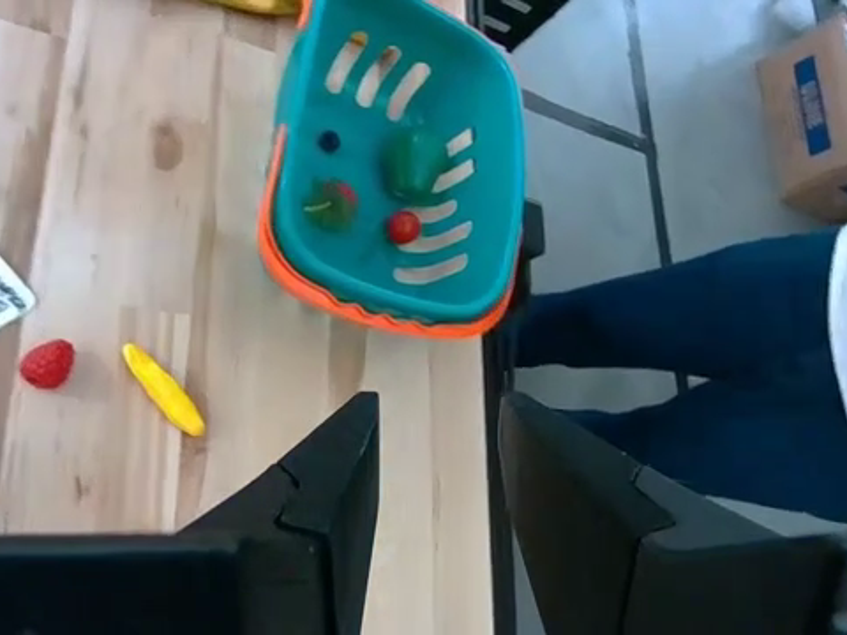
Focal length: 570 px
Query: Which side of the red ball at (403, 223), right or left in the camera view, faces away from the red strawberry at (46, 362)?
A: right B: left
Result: A
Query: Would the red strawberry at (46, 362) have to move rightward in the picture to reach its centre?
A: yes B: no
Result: A
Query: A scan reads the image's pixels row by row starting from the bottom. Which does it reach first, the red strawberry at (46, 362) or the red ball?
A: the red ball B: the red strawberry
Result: B
